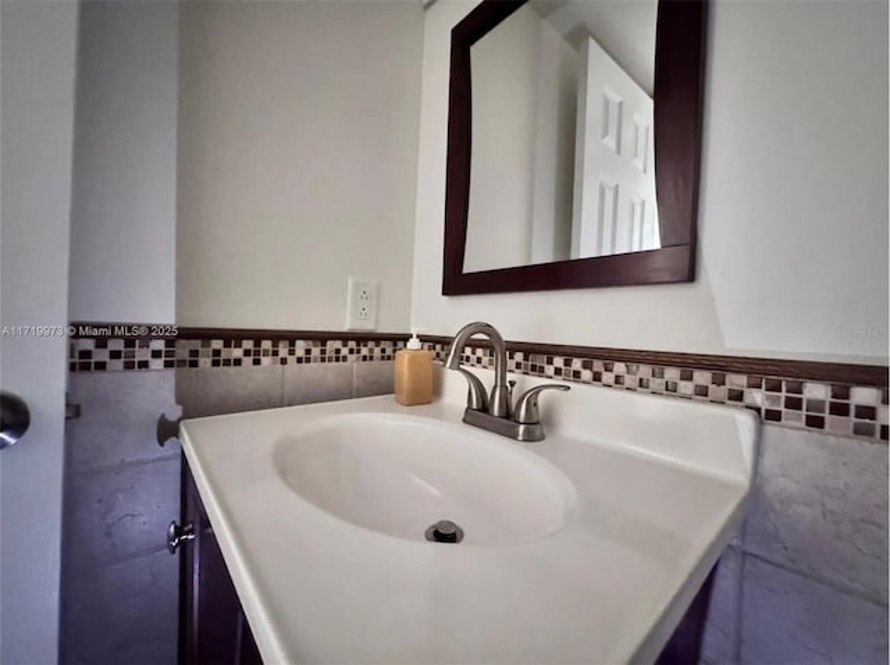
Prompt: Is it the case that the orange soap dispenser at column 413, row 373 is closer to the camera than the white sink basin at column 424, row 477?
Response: no

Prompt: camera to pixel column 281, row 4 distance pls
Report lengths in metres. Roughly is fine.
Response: 0.76 m

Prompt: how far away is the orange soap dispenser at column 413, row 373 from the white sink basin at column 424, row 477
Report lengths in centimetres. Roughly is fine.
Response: 21 cm

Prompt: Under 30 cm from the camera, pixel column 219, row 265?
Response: no

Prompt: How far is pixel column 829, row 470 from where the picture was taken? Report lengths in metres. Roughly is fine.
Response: 0.45 m

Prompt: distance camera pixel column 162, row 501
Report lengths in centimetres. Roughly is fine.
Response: 64 cm

